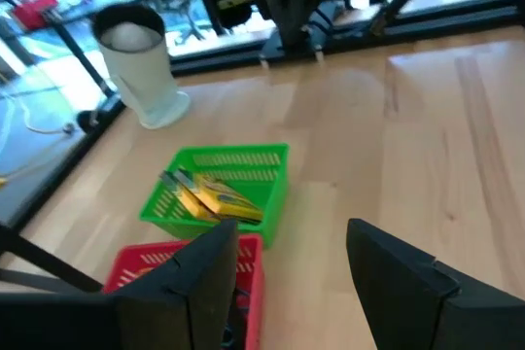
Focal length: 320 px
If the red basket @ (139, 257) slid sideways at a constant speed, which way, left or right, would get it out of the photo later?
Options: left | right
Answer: right
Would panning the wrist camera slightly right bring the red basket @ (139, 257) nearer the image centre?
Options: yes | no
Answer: no
